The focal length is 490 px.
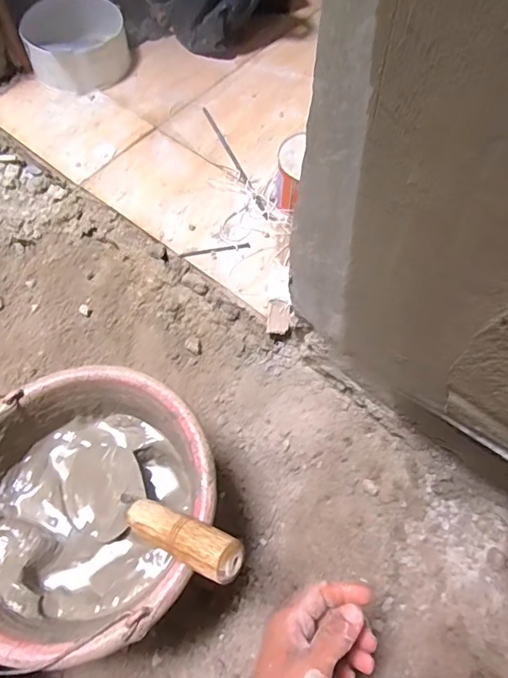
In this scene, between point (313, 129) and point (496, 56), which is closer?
point (496, 56)

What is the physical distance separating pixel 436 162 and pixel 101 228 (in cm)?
58.5

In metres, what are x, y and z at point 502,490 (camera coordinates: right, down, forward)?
(0.283, 0.172, 0.561)

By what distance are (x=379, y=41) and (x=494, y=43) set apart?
66 mm

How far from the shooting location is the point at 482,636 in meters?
0.51

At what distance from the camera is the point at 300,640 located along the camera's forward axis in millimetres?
341

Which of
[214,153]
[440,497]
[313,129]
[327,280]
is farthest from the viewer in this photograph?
[214,153]

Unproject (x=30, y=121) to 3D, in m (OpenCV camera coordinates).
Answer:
(-0.391, -0.381, 0.860)

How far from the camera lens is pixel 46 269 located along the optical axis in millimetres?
741

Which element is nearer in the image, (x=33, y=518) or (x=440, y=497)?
(x=33, y=518)

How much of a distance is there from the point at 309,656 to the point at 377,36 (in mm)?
385

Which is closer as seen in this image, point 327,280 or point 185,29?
point 327,280

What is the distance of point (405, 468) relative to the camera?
1.941ft

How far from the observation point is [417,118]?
29.8 cm

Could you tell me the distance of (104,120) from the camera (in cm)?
87.1

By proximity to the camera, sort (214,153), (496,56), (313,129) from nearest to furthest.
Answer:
(496,56), (313,129), (214,153)

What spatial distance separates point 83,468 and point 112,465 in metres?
0.04

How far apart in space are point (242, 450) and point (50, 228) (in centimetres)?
48.6

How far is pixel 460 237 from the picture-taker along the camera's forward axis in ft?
1.11

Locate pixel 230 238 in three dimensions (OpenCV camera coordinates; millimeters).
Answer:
(-35, -151, 738)

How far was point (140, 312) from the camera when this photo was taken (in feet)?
2.34

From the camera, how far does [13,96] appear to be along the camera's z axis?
910 mm

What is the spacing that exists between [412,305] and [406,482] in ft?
0.86
